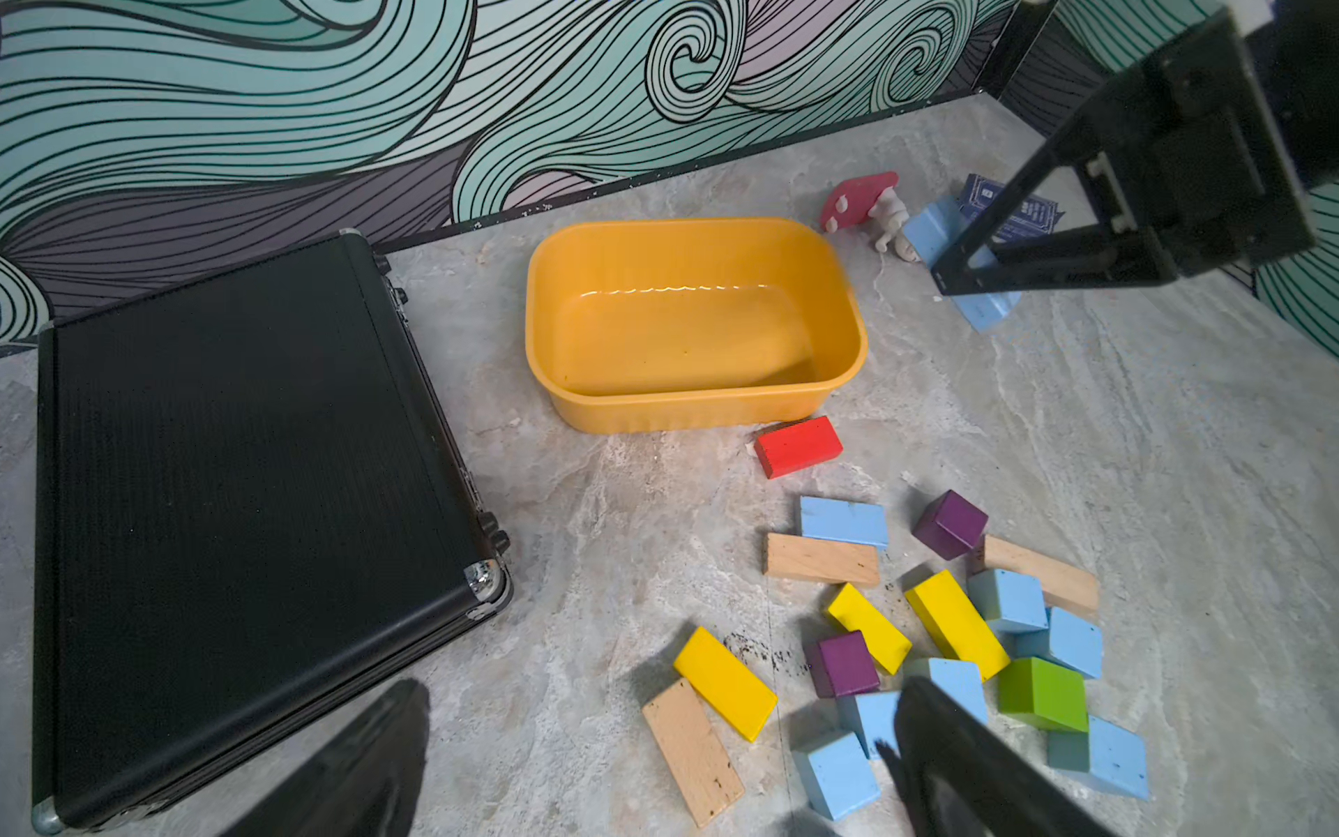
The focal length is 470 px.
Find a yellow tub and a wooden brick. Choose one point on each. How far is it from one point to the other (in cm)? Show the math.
Yellow tub: pixel (694, 323), depth ≈ 41.8 cm
Wooden brick: pixel (676, 716), depth ≈ 25.6 cm
Offset in the image plane ≈ 23.4 cm
Depth offset = 41.8 - 25.6 = 16.2 cm
Straight-line distance = sqrt(offset in the image plane^2 + depth offset^2) = sqrt(23.4^2 + 16.2^2) = 28.5 cm
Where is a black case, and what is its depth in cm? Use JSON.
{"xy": [272, 545], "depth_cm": 25.3}
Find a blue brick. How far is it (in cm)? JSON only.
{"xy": [1104, 757], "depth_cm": 26.0}
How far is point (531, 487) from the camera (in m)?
0.346
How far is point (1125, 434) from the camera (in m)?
0.393
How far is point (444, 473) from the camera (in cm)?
27.8
